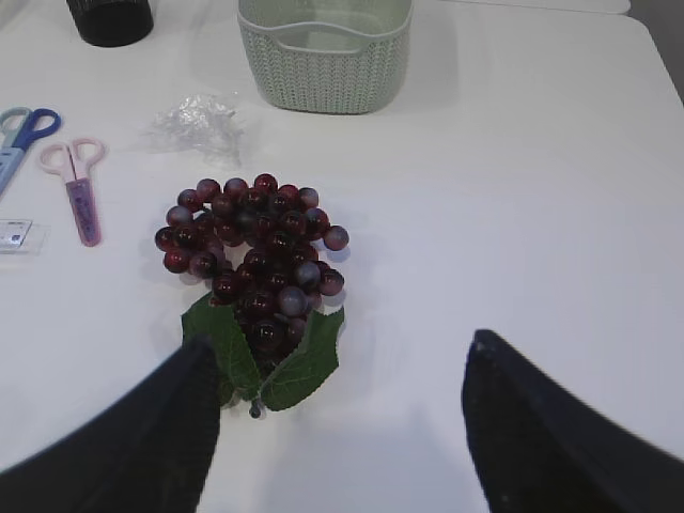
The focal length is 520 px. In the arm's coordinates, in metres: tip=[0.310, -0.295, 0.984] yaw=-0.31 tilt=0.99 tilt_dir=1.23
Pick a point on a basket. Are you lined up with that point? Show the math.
Basket: at (322, 56)
Spot straight below the gripper: (316, 482)
Offset right in the picture ~ 0.003 m
Offset up in the picture ~ 0.330 m
Picture right, in the arm's axes = (cos(yaw), sin(yaw)) = (cos(-0.31), sin(-0.31)) = (0.952, -0.305)
Picture up, in the arm's axes = (-sin(yaw), cos(yaw)) = (0.305, 0.952)
Move = offset right * picture right + offset up * picture up = 0.003 * (0.952, -0.305) + 0.330 * (0.305, 0.952) = (0.104, 0.313) m
Goal = tip + move = (0.310, -0.295) + (0.104, 0.313) = (0.414, 0.018) m
Length of the move = sqrt(0.104**2 + 0.313**2) = 0.330 m
Lined up (within 0.02 m)? 0.330 >= 0.02, so no
